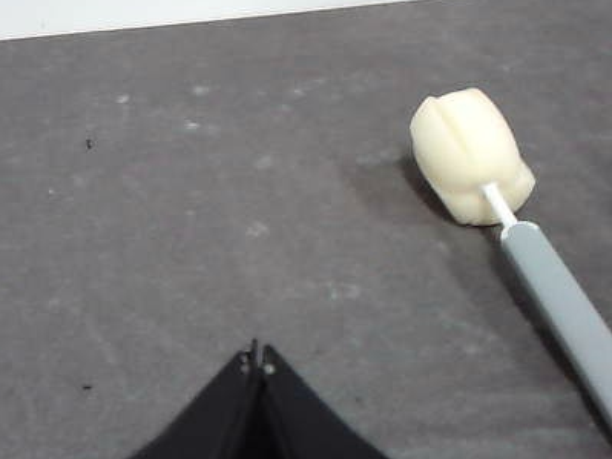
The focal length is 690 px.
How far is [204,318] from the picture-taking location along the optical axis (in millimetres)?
332

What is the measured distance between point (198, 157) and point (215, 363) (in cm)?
20.6

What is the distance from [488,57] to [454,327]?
0.382m

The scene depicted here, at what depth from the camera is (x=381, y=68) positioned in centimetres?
62.0

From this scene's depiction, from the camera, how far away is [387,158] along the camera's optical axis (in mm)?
475

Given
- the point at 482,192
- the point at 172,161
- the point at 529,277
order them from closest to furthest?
1. the point at 529,277
2. the point at 482,192
3. the point at 172,161

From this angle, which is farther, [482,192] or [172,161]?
[172,161]

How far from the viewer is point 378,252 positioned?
38.1cm

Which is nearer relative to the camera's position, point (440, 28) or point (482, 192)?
point (482, 192)

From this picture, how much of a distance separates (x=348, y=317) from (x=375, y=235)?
0.074 m

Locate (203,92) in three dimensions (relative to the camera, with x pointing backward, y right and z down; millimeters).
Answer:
(-578, -86, -115)

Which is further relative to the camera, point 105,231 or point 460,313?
point 105,231

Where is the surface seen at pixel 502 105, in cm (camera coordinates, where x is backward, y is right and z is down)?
(-54.9, 15.0, -9.6)

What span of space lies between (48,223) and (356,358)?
8.18 inches

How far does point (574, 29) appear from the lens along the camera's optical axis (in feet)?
2.293

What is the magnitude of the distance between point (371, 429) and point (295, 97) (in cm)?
34.8

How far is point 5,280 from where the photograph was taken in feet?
1.174

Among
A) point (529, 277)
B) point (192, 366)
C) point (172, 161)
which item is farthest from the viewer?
point (172, 161)

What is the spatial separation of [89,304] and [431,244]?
0.184m

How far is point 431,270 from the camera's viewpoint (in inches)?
14.44

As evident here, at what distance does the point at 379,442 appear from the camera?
0.885ft

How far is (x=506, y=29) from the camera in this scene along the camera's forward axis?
2.300 feet

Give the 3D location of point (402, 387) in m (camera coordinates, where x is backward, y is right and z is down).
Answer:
(-0.295, 0.040, 0.066)
